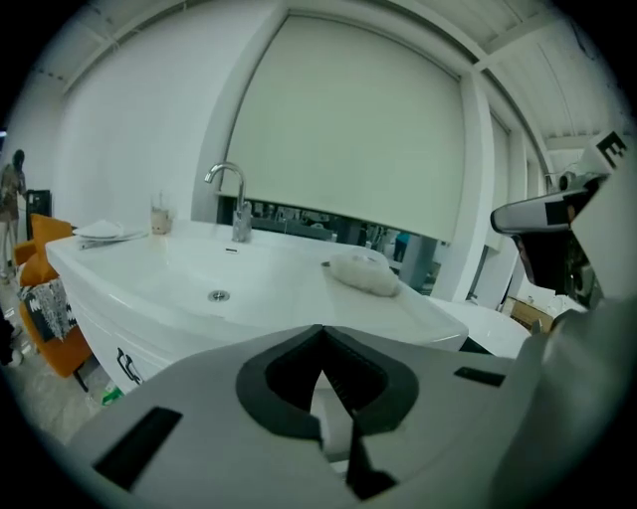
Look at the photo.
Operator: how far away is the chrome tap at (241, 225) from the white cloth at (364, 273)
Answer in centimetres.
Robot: Best guess: 39.8 cm.
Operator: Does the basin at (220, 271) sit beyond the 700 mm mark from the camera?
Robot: No
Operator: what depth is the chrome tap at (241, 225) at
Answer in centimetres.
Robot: Depth: 44.6 cm.
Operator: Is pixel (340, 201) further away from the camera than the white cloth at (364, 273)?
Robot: Yes
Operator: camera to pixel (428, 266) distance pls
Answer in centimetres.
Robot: Approximately 128.2 cm.
